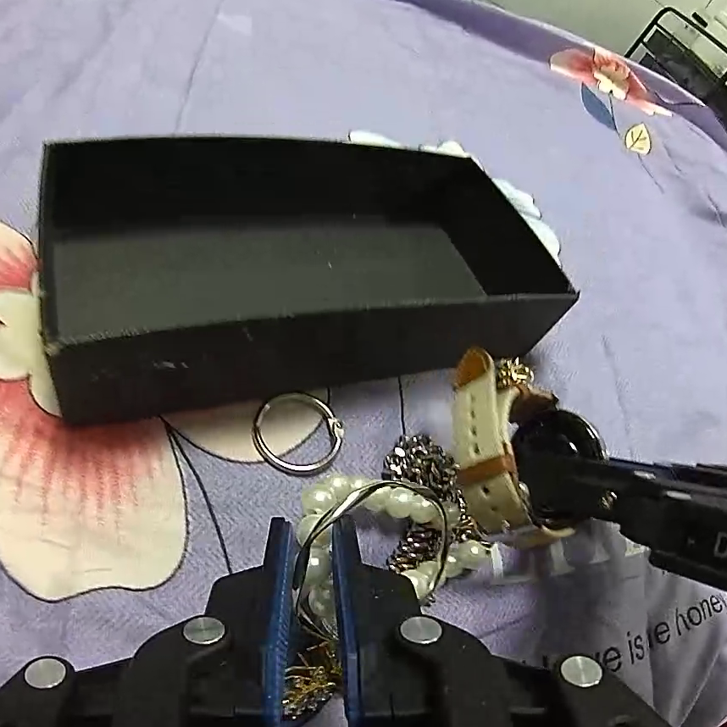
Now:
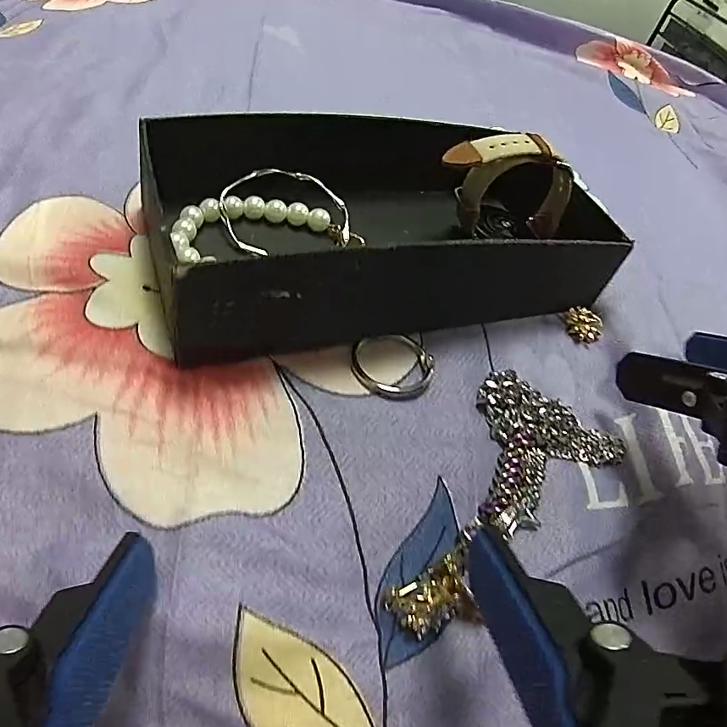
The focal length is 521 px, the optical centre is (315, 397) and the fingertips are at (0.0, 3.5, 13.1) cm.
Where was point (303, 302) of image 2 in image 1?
[191, 370]
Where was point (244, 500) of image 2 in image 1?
[125, 574]
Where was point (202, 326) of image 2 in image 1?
[84, 395]
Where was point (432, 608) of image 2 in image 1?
[309, 692]
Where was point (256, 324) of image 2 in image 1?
[141, 391]
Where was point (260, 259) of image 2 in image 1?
[137, 335]
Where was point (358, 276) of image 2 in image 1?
[252, 345]
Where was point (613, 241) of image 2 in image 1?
[556, 293]
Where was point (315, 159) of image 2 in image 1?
[237, 185]
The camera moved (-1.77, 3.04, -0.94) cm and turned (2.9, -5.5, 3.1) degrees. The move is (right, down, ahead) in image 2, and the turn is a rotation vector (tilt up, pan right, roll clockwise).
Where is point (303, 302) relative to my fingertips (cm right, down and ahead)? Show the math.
In image 1: (191, 370)
Lens distortion: small
Without the rotation = (191, 370) rotated by (-2.9, 5.5, -3.1) degrees = (242, 402)
Disparity in y = 402 - 302 = 100 px
Pixels from centre = 402 - 397 = 5 px
Depth = (focal length × move down - pixels from centre × move ahead) / disparity = (521 × 3.04 - 5 × (-0.94)) / 100 = (1583.84 - (-4.7)) / 100 = 1588.54 / 100 = 15.9 cm
Right of the camera = (x - centre x) × depth / focal length = (303 - 315) × 15.9 / 521 = -0.4 cm
Down from the camera = (y - centre y) × depth / focal length = (302 - 397) × 15.9 / 521 = -2.9 cm
Offset = (right, down, depth) - fingertips = (-0.4, -2.9, 15.9) - (0.0, 3.5, 13.1) = (-0.4, -6.4, 2.8) cm
Between the fingers? no
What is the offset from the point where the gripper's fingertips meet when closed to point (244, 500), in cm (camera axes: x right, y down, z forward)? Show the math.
In image 1: (125, 574)
Lens distortion: too large to triangulate
Estimated depth ≈ 14.7 cm
Right of the camera = (x - centre x) × depth / focal length = (244 - 315) × 14.7 / 521 = -2.0 cm
Down from the camera = (y - centre y) × depth / focal length = (500 - 397) × 14.7 / 521 = 2.9 cm
Offset = (right, down, depth) - fingertips = (-2.0, 2.9, 14.7) - (0.0, 3.5, 13.1) = (-2.0, -0.6, 1.6) cm
Between the fingers? no
